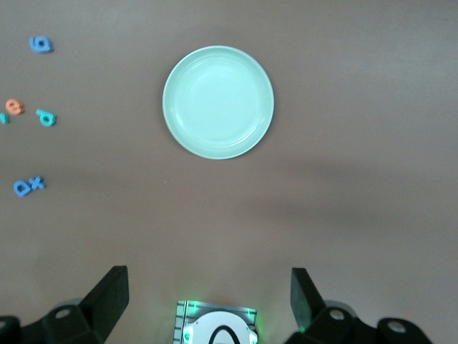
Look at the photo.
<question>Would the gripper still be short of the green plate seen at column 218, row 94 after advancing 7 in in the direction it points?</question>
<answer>yes</answer>
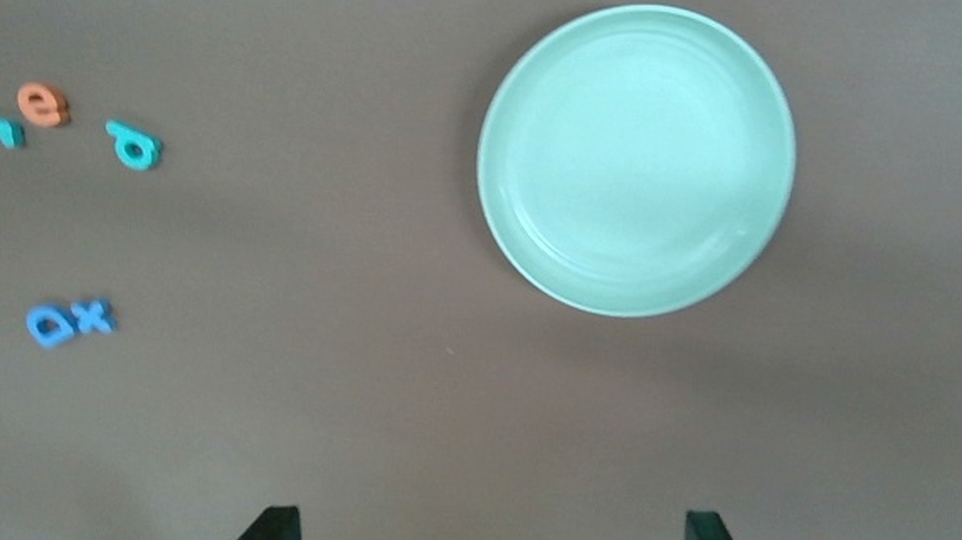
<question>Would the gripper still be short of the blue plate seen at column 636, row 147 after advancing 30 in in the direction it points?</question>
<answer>no</answer>
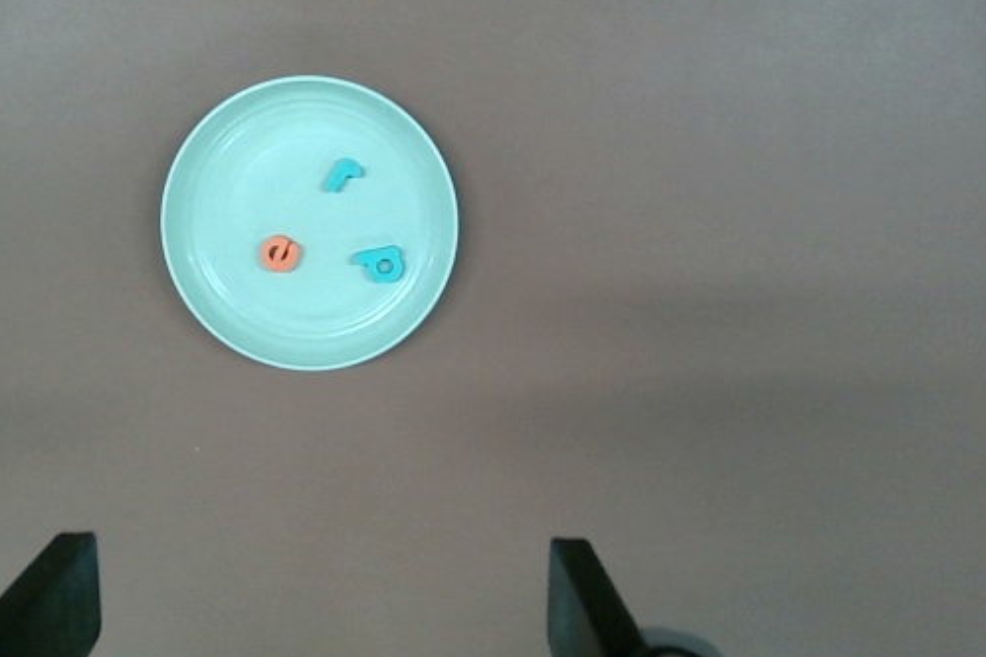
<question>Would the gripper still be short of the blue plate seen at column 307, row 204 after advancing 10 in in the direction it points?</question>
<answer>yes</answer>
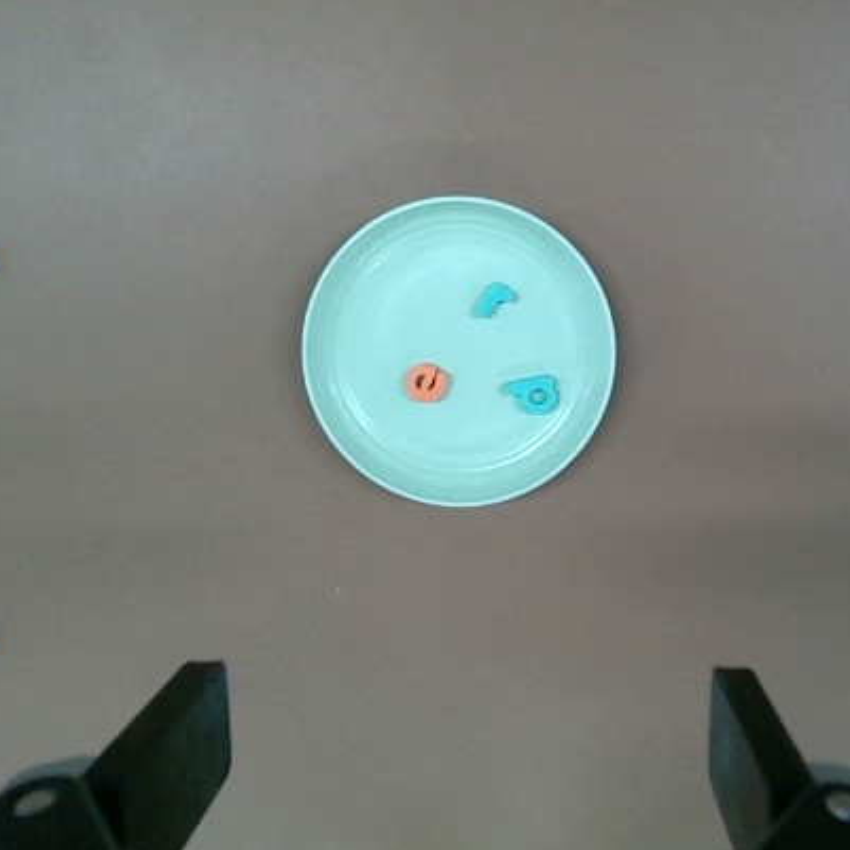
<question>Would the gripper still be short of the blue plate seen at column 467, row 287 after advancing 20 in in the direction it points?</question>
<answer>no</answer>
